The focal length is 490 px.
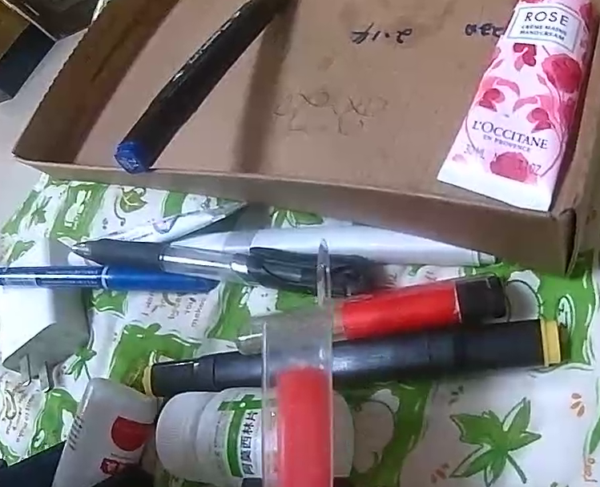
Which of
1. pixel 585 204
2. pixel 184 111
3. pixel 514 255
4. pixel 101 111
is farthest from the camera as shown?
pixel 101 111

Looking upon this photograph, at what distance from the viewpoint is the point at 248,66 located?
25.2 cm

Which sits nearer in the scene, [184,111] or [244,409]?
[244,409]

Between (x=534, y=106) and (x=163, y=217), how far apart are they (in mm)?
171

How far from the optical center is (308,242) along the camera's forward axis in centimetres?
18.5

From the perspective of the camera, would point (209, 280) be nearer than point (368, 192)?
No

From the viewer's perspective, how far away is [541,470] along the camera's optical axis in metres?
0.115

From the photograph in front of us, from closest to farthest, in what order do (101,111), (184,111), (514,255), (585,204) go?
(585,204)
(514,255)
(184,111)
(101,111)

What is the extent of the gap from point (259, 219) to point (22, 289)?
5.47 inches

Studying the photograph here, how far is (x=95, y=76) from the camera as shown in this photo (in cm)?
32.0

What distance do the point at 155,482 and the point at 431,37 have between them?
0.220 m

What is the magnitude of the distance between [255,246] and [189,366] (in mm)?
53

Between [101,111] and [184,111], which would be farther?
[101,111]

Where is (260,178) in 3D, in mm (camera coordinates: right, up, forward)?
(-12, 21, 159)

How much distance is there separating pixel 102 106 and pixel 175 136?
0.109 metres

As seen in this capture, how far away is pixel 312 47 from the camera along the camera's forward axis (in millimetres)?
235

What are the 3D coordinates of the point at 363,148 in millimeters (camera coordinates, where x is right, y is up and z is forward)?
(24, 38, 190)

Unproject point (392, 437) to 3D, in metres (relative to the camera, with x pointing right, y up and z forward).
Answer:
(0.029, -0.060, 0.144)

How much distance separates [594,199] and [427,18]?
0.385ft

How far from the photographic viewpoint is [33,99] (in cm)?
207.1

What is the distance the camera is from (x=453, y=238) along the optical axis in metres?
0.150

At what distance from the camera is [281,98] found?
0.227 meters

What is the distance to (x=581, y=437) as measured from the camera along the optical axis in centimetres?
11.3
